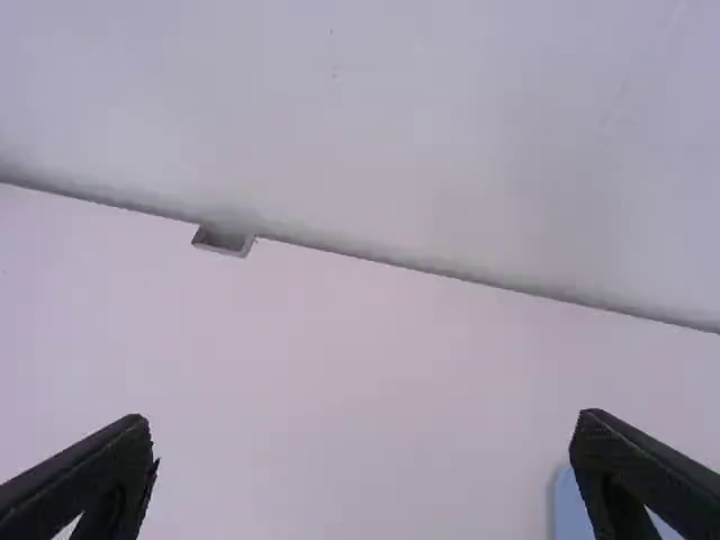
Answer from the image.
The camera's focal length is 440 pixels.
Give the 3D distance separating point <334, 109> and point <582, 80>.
My estimate is 19 centimetres.
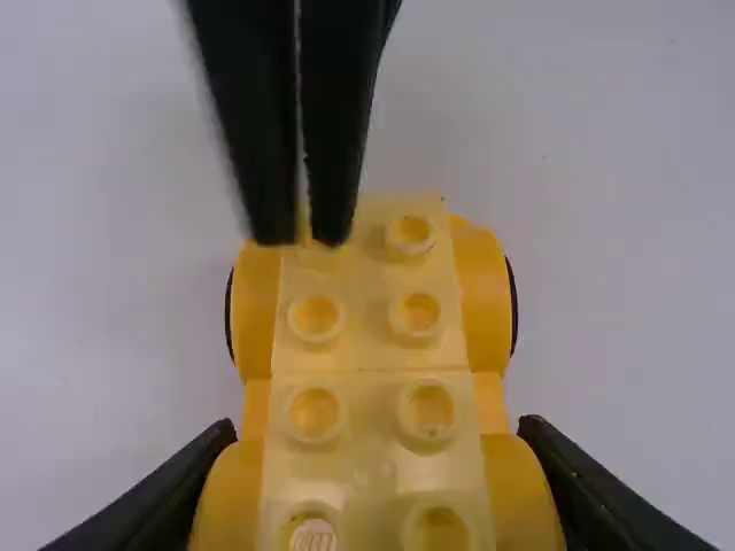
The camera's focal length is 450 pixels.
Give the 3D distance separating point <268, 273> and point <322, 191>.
My estimate is 3 centimetres.
